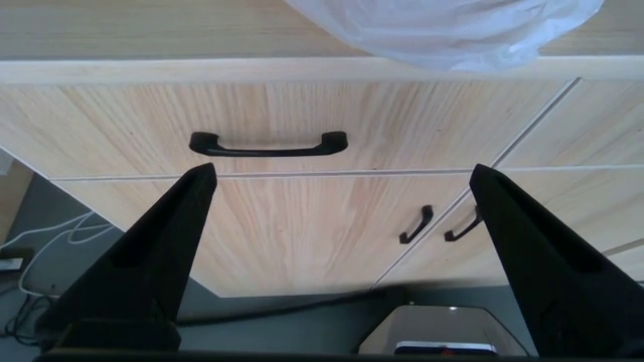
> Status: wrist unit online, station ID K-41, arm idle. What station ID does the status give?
The station ID is K-41.
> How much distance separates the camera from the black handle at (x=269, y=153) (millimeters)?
Roughly 264 mm.
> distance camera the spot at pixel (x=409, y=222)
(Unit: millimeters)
Roughly 462 mm.
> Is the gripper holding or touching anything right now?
Nothing, it looks empty.
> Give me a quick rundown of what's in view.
The camera looks at a light wood cabinet with drawers, doors and black pulls, with a whitish plastic bag on its top. Two black gripper fingers come in from the sides. There's a grey floor below, with some cables at the left.
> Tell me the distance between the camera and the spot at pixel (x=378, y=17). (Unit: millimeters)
Roughly 180 mm.
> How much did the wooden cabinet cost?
I can't tell the cabinet's price from a photo.
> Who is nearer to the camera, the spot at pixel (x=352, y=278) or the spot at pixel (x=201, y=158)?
The spot at pixel (x=201, y=158).
